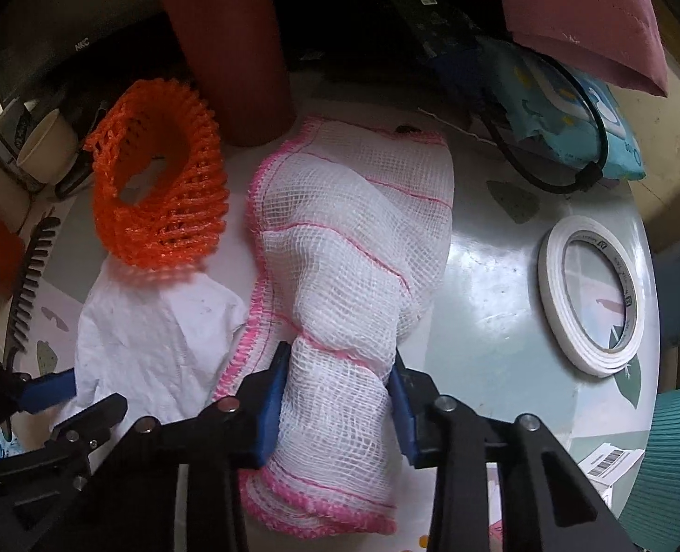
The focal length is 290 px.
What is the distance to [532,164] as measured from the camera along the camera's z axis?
165 mm

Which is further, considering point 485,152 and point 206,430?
point 485,152

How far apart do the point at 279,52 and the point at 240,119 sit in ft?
0.16

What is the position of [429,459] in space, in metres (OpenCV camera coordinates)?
(0.024, 0.050, 0.064)

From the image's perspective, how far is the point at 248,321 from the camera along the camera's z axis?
0.13 m

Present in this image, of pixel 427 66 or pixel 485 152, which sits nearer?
pixel 427 66

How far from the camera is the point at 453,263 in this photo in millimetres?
140

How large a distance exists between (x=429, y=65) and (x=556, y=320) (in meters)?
0.16

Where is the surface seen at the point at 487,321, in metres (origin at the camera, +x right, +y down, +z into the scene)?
(0.073, 0.022, 0.129)

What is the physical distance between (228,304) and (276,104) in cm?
12.4

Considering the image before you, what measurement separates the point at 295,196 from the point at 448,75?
11.4cm

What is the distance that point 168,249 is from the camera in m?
0.12

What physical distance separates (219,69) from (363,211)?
0.11 meters

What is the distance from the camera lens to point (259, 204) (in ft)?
0.41

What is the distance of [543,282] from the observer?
5.06 inches

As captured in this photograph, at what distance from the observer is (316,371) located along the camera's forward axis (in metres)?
0.10

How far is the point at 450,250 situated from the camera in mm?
143

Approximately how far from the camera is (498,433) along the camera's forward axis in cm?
6.6

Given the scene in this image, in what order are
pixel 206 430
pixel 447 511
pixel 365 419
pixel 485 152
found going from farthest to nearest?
1. pixel 485 152
2. pixel 365 419
3. pixel 206 430
4. pixel 447 511

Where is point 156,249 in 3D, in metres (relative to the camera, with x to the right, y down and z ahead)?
(-0.086, -0.013, 0.115)

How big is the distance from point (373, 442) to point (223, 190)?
0.15m

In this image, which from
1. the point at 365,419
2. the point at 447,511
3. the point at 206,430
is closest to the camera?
the point at 447,511

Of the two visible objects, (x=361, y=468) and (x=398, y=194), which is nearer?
(x=361, y=468)
